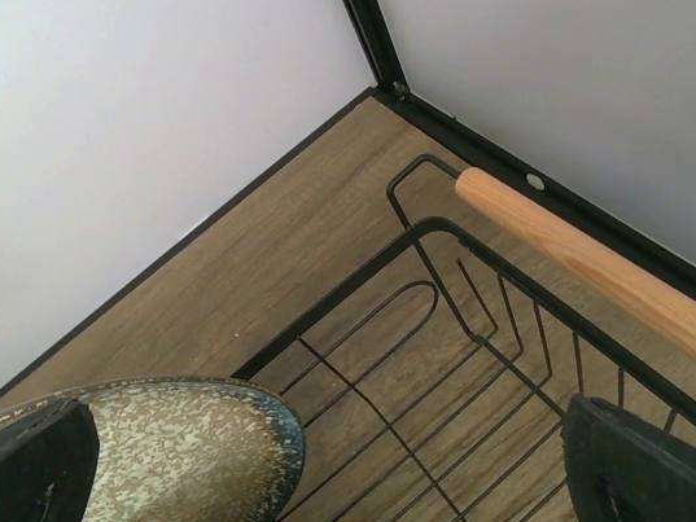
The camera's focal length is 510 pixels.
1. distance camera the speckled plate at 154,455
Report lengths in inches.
Depth: 11.2 inches.
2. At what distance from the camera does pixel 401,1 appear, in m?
I'd say 0.542 metres.
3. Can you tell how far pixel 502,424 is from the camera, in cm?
About 37.3 centimetres.
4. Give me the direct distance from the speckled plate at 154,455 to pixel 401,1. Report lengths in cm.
approx 49.8 centimetres
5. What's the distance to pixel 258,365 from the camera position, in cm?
32.2 centimetres from the camera.
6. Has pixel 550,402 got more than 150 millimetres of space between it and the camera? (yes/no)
yes
